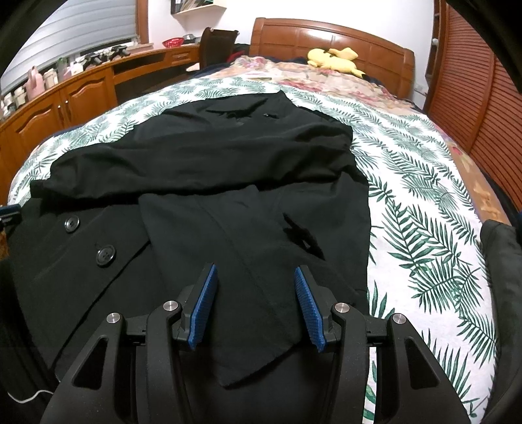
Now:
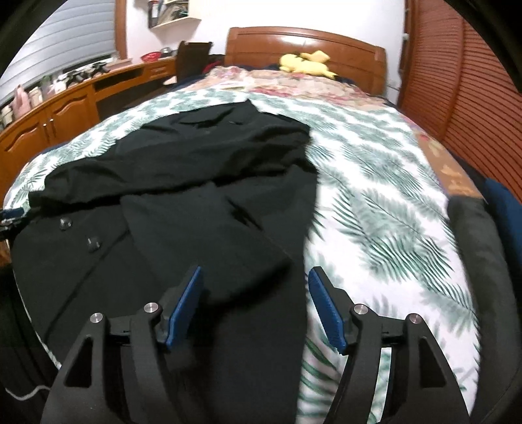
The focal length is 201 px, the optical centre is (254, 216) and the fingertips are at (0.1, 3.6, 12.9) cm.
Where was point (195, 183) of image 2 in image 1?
[232, 186]
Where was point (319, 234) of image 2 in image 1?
[372, 257]
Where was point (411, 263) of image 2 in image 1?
[451, 291]
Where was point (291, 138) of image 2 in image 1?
[337, 141]
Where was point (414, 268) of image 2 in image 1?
[453, 297]
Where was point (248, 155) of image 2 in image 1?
[294, 156]
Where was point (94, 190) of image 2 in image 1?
[107, 184]
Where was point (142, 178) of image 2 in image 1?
[165, 173]
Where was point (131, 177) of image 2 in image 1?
[152, 172]
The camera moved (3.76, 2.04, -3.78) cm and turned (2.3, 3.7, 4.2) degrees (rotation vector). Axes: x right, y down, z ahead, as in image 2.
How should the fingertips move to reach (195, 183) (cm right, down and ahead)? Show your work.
Same point in image 1: (232, 186)
Lens distortion: too large to triangulate
Depth: about 25.8 cm
Right of the camera: about -7.9 cm
Down from the camera: about -4.5 cm
Offset = (right, down, depth) - fingertips = (-7.9, -4.5, 25.8) - (0.1, 3.6, 12.9) = (-8.0, -8.1, 12.9) cm
Between the fingers? no
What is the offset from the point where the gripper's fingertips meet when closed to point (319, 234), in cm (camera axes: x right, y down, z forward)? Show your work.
Same point in image 1: (372, 257)
Lens distortion: too large to triangulate
Depth: about 22.5 cm
Right of the camera: about 7.6 cm
Down from the camera: about 2.1 cm
Offset = (right, down, depth) - fingertips = (7.6, 2.1, 22.5) - (0.1, 3.6, 12.9) = (7.5, -1.5, 9.6) cm
Between the fingers? no
